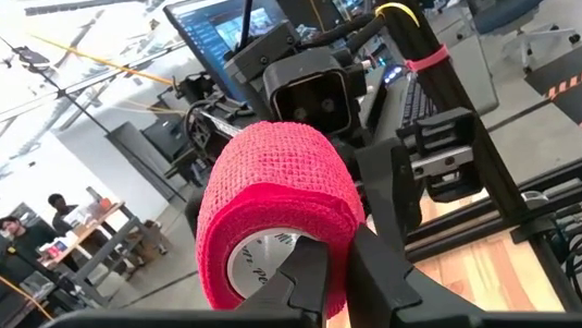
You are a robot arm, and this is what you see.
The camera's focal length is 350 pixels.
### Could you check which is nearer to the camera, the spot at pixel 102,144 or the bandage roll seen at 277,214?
bandage roll seen at 277,214

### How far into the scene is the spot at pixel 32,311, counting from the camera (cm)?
236.9

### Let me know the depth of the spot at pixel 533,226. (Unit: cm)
51.9

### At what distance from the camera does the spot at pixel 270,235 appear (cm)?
9.9

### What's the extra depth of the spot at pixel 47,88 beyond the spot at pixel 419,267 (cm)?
359.1

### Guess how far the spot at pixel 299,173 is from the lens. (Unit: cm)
10.3

